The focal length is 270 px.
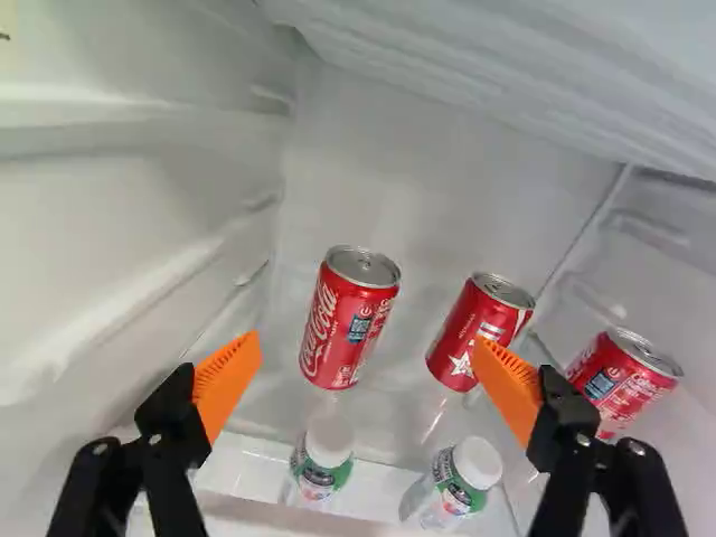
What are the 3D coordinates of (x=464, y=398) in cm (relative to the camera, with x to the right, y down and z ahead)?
(16.4, 20.2, 45.2)

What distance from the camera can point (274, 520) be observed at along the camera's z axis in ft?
0.452

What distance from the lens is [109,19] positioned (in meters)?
0.084

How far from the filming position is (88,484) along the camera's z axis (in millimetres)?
84

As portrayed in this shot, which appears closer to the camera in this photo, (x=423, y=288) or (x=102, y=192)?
(x=102, y=192)

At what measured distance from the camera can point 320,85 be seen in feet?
0.867

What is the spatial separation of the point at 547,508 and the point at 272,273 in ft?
1.120

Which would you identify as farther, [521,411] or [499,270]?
[499,270]

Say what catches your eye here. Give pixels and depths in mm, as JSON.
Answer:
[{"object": "red can", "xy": [348, 318], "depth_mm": 175}]

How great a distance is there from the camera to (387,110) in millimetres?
272

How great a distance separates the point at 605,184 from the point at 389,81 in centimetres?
26.3

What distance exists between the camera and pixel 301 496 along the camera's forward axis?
0.215m

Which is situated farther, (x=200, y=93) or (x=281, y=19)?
(x=281, y=19)

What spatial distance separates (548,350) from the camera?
350 millimetres

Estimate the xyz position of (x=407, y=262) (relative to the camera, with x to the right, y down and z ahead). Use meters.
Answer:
(0.051, -0.023, 0.349)

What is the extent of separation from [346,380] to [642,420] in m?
0.265

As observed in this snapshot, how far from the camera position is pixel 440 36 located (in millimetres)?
117

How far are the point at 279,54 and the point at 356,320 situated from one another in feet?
0.731
